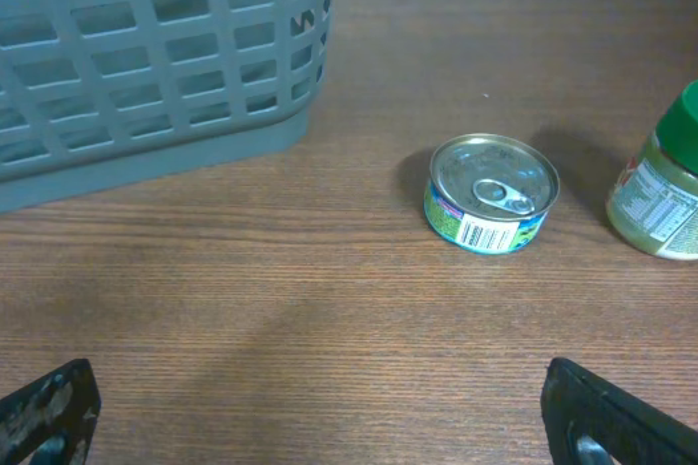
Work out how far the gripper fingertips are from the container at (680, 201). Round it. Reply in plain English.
Distance is 24 cm.

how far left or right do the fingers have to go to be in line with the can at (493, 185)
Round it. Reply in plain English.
My estimate is 10 cm right.

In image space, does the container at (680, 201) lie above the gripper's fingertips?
Yes.

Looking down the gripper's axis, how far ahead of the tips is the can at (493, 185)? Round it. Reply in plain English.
Around 17 cm forward.

